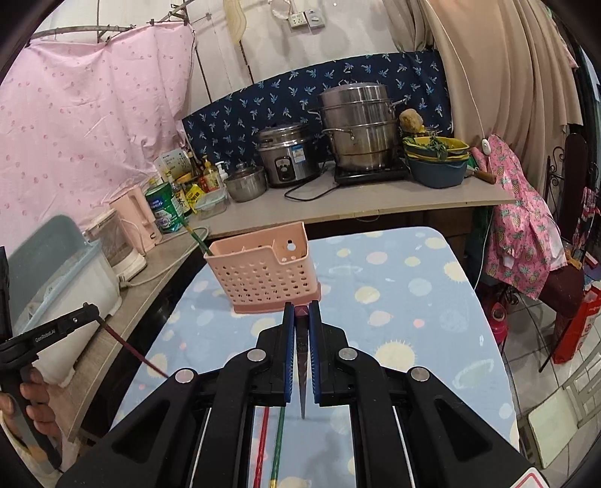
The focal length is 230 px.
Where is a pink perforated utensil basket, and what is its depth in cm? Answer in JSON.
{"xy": [263, 270], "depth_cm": 39.8}
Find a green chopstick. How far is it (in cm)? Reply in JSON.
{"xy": [278, 443], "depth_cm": 23.0}
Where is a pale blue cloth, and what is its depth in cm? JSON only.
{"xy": [418, 312], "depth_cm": 34.9}
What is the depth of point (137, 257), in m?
0.652
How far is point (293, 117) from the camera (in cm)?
102.4
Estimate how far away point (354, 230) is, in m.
0.708
